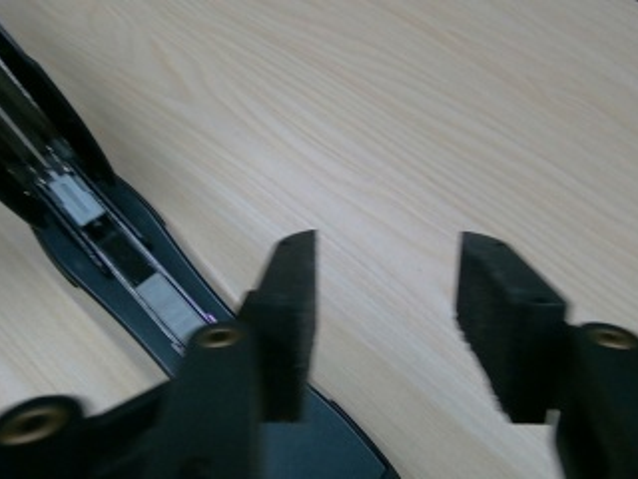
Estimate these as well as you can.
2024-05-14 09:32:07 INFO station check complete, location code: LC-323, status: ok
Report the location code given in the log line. The location code is LC-323.
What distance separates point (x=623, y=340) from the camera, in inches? 2.5
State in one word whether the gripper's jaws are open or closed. Open
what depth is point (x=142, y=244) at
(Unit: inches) 7.7
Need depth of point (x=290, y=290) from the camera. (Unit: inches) 3.2
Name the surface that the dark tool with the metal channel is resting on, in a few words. A light wood-grain tabletop
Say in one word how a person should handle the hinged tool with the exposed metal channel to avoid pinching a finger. Carefully
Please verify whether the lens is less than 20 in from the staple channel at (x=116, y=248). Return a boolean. True
